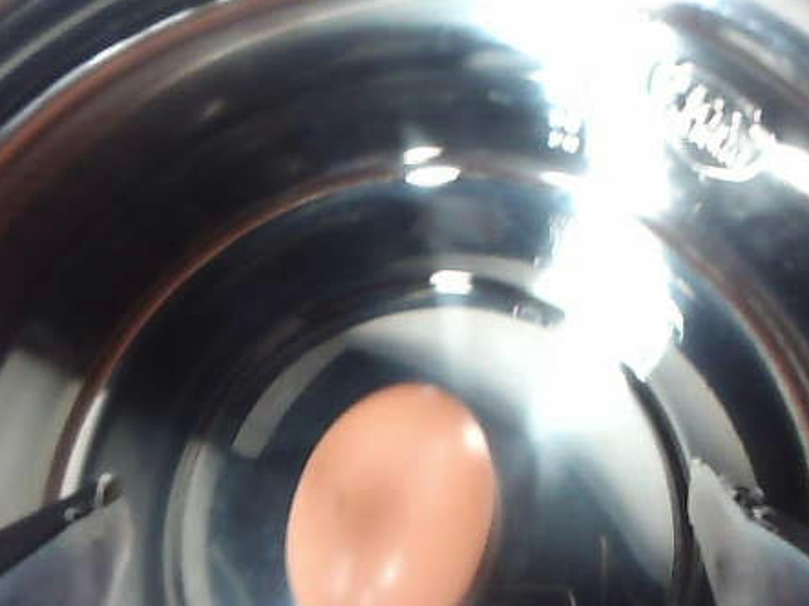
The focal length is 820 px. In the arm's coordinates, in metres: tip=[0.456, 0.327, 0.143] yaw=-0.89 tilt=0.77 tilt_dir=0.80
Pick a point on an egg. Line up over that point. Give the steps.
Egg: at (389, 521)
Going straight down, the gripper lands at: (437, 537)
Error right in the image ≈ -0.010 m
Error up in the image ≈ 0.003 m
Image right, in the arm's axes = (cos(yaw), sin(yaw)) = (cos(-0.89), sin(-0.89)) = (0.629, -0.777)
Image up, in the arm's axes = (-sin(yaw), cos(yaw)) = (0.777, 0.629)
Move = error right · image right + error up · image up = -0.010 · (0.629, -0.777) + 0.003 · (0.777, 0.629) = (-0.004, 0.010) m
New position = tip + move = (0.456, 0.327) + (-0.004, 0.010) = (0.452, 0.337) m
Distance to move = √((-0.004)² + 0.010²) = 0.011 m
Lined up to begin with (within 0.02 m)? 0.011 < 0.02, so yes
